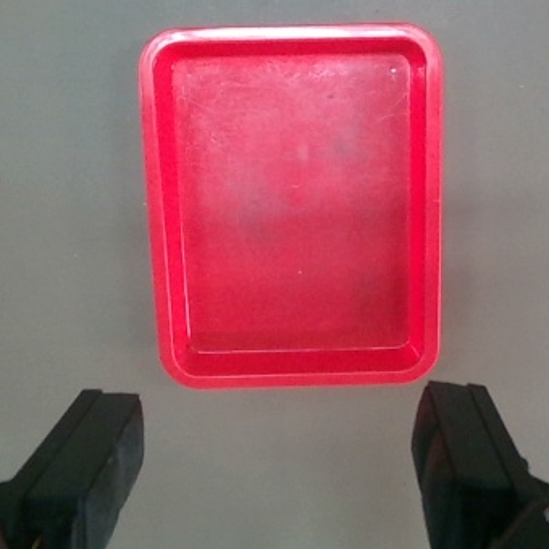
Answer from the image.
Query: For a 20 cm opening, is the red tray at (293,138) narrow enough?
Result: No
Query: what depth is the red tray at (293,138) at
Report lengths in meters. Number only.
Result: 0.578
